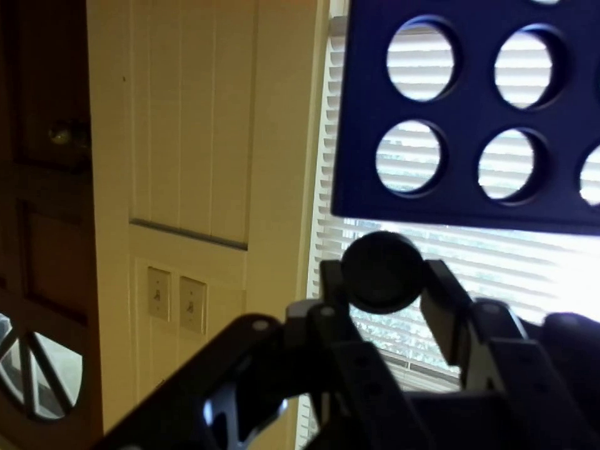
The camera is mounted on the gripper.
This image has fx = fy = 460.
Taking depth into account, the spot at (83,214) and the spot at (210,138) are 441 mm apart.
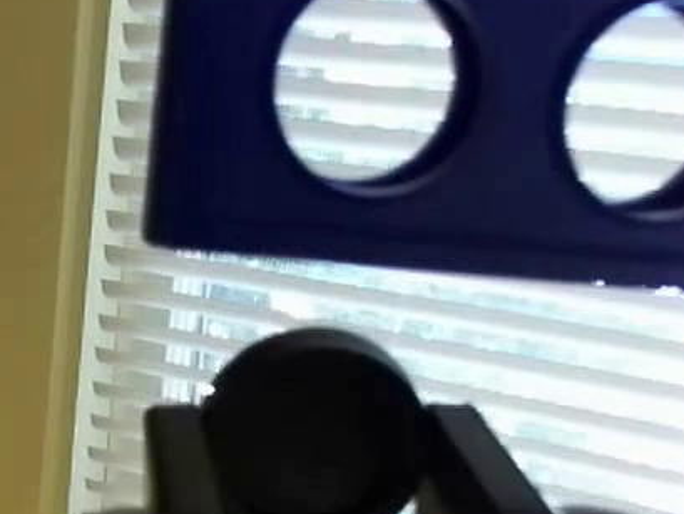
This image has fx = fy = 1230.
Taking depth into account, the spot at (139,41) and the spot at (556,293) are 261 mm apart.
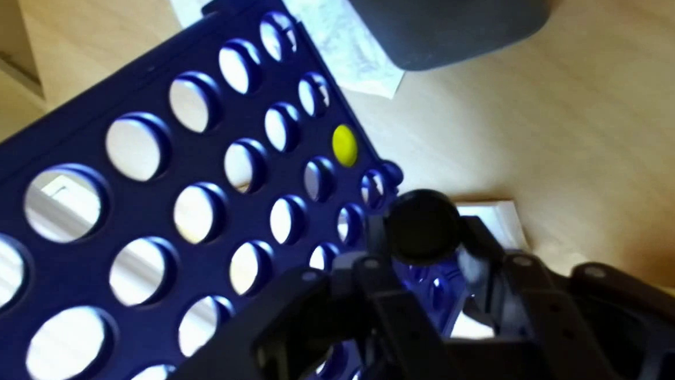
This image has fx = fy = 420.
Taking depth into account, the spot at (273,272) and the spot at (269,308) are 102 mm apart.
